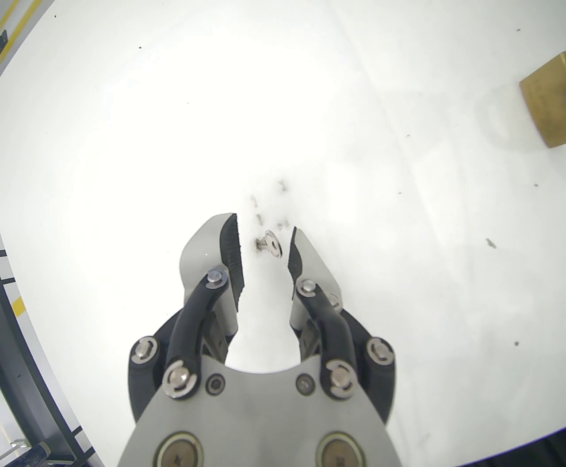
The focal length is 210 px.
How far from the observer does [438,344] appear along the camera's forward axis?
140 millimetres

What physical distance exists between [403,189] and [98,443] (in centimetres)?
45.7

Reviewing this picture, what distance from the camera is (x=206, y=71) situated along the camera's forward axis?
0.16 metres

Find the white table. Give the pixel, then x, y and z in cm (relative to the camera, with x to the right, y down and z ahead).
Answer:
[133,132], at (-12.2, -9.4, 18.6)

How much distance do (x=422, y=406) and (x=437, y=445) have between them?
0.04m

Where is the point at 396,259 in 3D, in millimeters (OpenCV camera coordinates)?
(88, 16, 143)

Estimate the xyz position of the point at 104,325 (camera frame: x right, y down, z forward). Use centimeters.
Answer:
(-17.6, 9.6, 21.8)

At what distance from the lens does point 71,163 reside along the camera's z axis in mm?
208

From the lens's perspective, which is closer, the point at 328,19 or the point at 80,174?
the point at 328,19

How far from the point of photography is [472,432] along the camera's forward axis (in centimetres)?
14.1

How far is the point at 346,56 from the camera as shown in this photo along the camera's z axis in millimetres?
138

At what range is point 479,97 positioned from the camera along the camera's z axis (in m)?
0.12

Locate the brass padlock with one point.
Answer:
(545, 106)

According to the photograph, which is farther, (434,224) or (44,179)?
(44,179)

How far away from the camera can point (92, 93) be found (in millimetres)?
192

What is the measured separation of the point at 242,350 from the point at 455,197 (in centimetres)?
19.5

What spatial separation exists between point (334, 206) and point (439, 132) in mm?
80

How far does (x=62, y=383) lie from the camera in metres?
0.25

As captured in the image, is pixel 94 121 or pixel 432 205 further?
pixel 94 121

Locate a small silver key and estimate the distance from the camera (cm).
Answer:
(270, 243), 16.3 cm
